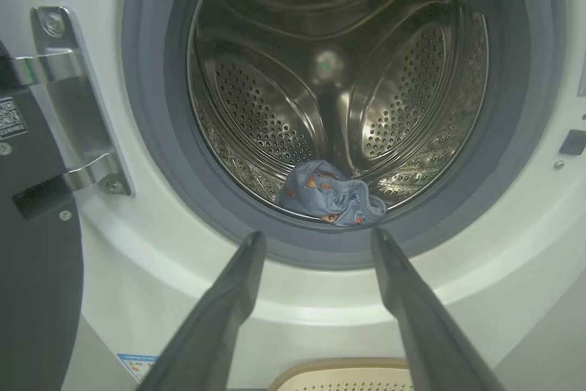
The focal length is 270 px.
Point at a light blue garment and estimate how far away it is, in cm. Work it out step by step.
Location: (319, 194)
Edges: (325, 220), (341, 173)
Span in the image = √((341 − 325)² + (220 − 173)²) = 50 px
True span ≈ 6.5 cm
Depth = focal length × true span ÷ span in the image = 270 × 6.5 ÷ 50 = 35.1 cm
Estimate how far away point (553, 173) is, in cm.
24.4
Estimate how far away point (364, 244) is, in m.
0.298
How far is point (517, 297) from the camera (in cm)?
32.0
